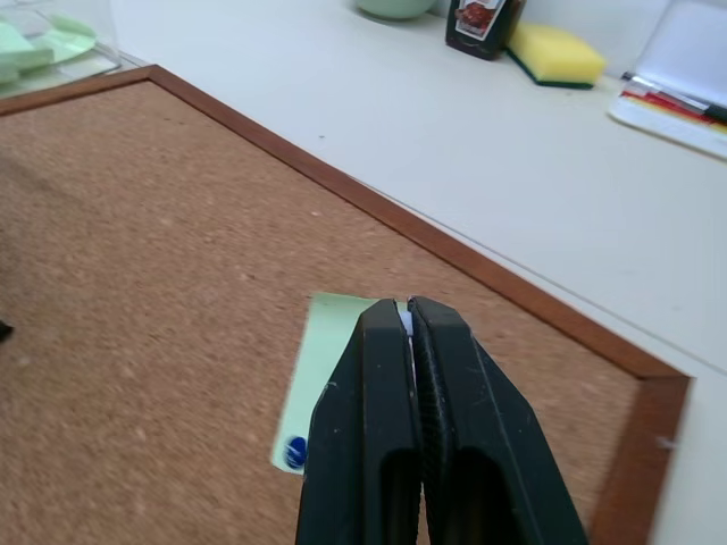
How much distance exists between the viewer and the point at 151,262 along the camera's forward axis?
19.9 centimetres

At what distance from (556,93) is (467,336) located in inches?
18.16

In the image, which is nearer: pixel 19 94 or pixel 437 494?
pixel 437 494

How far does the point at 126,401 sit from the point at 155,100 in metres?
0.23

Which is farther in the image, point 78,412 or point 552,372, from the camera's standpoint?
point 552,372

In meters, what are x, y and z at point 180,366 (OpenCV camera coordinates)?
(-0.066, 0.035, 0.166)

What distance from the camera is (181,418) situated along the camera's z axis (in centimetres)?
15.2

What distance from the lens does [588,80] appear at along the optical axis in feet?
1.53

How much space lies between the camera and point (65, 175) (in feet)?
0.77

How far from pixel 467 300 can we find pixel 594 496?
9.3 cm

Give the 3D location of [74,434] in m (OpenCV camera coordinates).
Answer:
(-0.092, 0.053, 0.143)

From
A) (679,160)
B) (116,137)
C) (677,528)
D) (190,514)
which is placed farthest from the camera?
(679,160)

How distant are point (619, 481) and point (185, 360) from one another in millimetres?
163

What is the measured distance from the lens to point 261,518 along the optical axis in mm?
134

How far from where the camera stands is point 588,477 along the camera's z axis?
0.16 meters

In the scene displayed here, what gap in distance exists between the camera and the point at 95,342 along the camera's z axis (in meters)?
0.17

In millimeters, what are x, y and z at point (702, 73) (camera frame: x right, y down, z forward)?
(367, -211, 467)

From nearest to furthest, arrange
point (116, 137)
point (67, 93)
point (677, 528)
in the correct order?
point (677, 528), point (116, 137), point (67, 93)

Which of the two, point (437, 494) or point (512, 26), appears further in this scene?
point (512, 26)

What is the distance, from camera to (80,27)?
33.6 centimetres

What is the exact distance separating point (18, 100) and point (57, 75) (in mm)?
66

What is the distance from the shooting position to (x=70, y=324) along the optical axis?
172 mm
